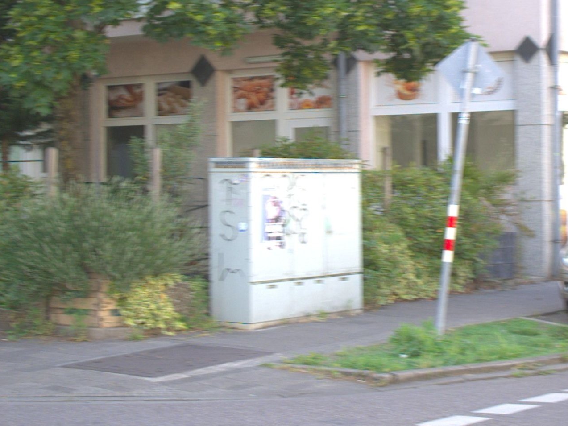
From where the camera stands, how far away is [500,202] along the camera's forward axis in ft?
63.9

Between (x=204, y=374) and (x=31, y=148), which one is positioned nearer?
(x=204, y=374)

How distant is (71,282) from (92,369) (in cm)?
193

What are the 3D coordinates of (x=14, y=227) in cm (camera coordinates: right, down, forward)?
(-254, 14, 1439)

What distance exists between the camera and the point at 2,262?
14471 millimetres

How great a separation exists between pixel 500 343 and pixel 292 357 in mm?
2206

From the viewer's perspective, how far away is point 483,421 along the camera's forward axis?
9.62 m

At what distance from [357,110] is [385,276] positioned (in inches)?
257

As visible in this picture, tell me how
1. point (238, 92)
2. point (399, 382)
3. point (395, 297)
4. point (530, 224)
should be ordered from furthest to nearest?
1. point (238, 92)
2. point (530, 224)
3. point (395, 297)
4. point (399, 382)

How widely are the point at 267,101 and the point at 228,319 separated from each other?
999 centimetres

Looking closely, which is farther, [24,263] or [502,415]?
[24,263]

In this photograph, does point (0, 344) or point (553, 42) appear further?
point (553, 42)

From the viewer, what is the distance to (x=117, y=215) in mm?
13922

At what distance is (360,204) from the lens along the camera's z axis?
16.1 m

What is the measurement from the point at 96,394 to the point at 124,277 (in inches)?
115

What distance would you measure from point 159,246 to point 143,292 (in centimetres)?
46

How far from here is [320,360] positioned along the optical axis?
1256 centimetres

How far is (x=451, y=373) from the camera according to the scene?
11.9 meters

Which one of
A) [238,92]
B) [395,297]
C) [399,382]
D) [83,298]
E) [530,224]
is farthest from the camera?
[238,92]

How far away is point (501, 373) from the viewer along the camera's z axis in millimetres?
12194

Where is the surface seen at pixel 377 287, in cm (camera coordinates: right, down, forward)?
(101, 80, 1656)

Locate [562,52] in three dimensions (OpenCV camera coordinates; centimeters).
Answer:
(384, -220, 2106)

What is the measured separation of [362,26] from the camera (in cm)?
1596
